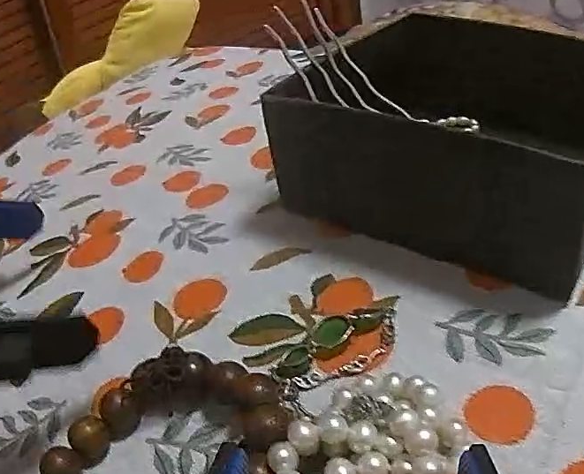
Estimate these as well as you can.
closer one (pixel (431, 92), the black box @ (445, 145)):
the black box @ (445, 145)
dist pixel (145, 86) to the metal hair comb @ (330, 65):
23.7 cm
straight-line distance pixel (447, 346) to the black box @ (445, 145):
6.5 cm
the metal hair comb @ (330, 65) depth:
23.5 cm
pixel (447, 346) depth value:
16.6 cm
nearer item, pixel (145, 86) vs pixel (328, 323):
pixel (328, 323)
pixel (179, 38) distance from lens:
65.1 cm
